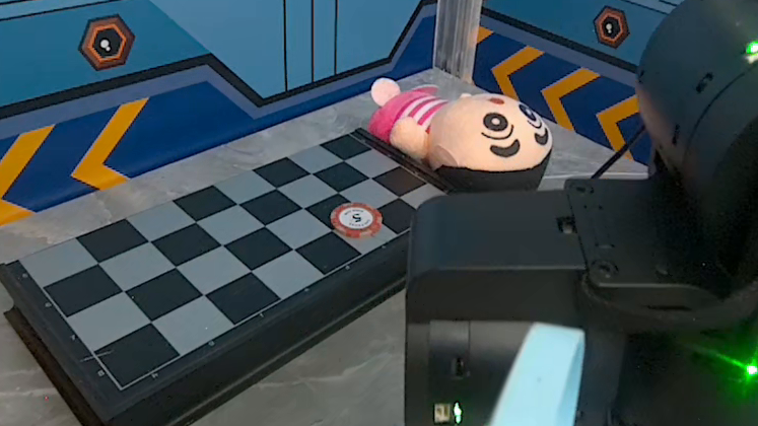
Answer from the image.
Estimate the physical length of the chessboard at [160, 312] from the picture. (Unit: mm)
309 millimeters
